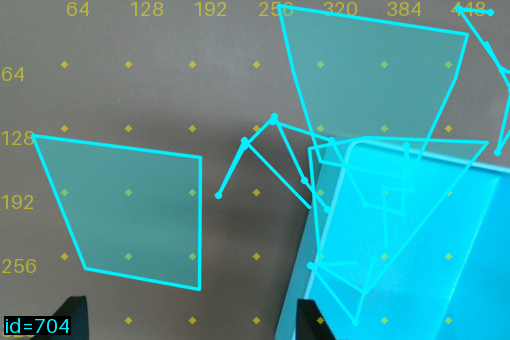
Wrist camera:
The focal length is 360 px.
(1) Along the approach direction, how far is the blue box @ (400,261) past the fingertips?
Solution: 29.1 cm
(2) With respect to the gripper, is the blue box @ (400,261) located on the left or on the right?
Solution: Right
